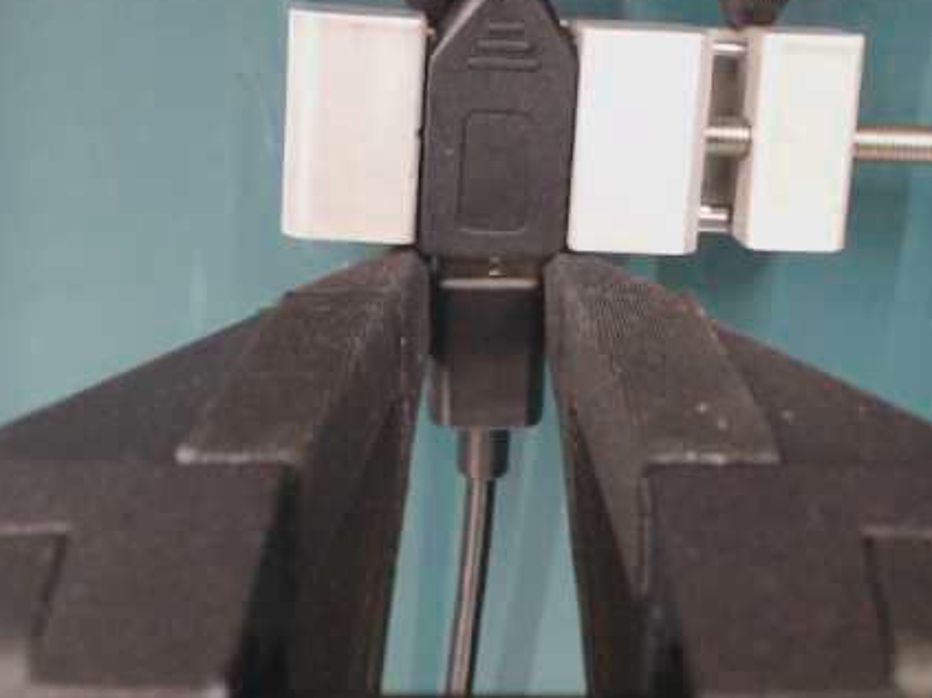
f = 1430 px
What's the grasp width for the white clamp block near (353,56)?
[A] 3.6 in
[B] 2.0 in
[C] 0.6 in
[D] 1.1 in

[C]

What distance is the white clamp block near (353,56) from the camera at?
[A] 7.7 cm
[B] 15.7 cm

[B]

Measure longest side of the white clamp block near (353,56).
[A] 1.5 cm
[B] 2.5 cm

[B]

